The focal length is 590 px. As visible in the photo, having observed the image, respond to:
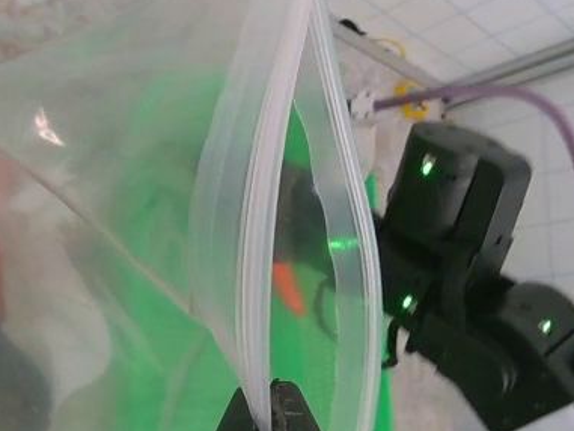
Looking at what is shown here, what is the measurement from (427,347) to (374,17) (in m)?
0.562

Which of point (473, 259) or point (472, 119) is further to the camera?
point (472, 119)

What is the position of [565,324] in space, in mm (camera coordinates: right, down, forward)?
(153, 60, 330)

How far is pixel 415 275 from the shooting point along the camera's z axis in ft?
1.147

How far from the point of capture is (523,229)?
84.8 centimetres

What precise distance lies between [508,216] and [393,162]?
0.460 meters

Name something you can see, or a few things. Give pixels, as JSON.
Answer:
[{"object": "zip-top bag", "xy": [125, 149]}]

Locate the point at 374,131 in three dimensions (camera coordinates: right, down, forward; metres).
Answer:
(0.112, -0.108, 0.767)

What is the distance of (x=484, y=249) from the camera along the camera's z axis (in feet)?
1.096

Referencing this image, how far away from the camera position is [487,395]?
31.7 centimetres

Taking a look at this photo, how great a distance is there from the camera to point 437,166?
0.331 m

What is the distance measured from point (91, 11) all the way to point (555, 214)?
25.46 inches

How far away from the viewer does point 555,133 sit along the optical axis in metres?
0.851

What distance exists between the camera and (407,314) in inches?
13.96

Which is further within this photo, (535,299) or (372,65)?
(372,65)

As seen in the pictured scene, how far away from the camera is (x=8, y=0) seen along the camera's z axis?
460 mm

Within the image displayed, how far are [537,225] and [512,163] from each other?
1.820 feet

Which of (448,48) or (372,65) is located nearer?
(372,65)
